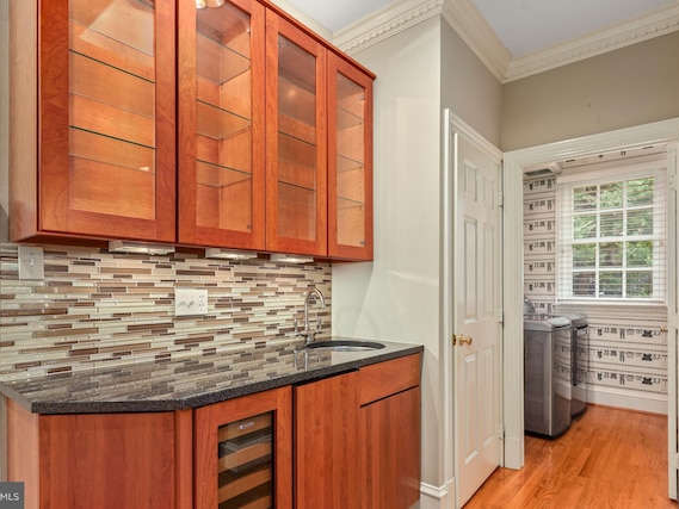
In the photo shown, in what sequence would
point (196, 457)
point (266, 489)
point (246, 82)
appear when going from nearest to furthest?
point (196, 457)
point (266, 489)
point (246, 82)

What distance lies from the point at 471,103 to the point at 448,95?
0.34 metres

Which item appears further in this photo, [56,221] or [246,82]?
[246,82]

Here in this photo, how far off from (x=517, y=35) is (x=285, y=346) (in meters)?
2.28

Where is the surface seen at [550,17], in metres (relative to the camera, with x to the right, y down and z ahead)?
(1.18, -1.33, 2.44)

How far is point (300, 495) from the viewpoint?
5.06ft

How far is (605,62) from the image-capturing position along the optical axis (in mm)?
2637

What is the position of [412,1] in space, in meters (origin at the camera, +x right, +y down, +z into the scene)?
(0.38, -1.32, 2.25)

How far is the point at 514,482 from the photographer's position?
8.75 ft

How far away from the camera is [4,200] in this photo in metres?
1.40

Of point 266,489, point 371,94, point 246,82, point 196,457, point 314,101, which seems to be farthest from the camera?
point 371,94

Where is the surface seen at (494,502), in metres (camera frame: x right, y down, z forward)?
(0.87, 1.39, 2.43)

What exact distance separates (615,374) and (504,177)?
259cm

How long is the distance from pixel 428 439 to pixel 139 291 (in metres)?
1.59

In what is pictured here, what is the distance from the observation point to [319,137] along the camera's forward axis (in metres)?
2.10

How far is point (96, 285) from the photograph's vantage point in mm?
1556

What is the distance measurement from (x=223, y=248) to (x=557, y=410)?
302 cm

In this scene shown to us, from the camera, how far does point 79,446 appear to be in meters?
1.15

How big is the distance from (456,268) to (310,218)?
2.75 ft

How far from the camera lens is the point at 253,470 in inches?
55.7

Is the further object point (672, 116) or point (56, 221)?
point (672, 116)

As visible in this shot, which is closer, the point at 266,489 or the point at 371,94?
the point at 266,489

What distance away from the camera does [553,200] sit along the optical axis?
4538mm
